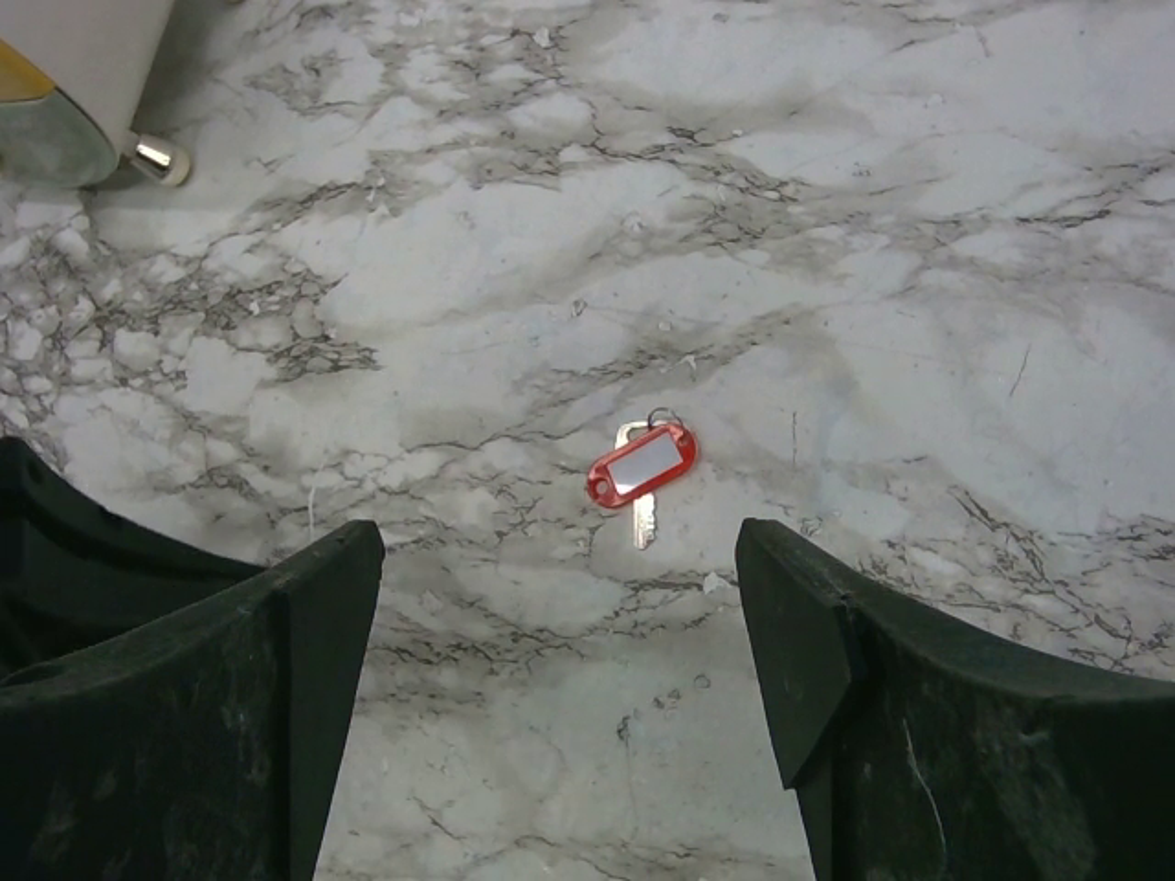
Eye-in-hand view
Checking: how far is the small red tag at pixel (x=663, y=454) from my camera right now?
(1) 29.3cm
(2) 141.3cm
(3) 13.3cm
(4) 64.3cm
(1)
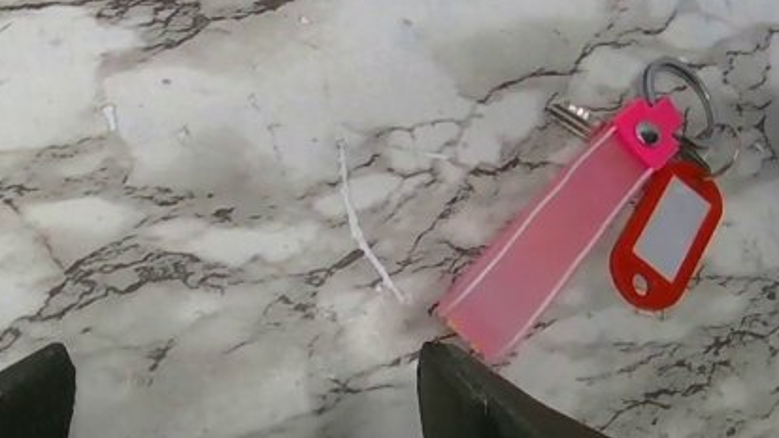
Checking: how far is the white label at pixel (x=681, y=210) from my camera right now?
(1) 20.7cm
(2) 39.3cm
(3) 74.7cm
(1)
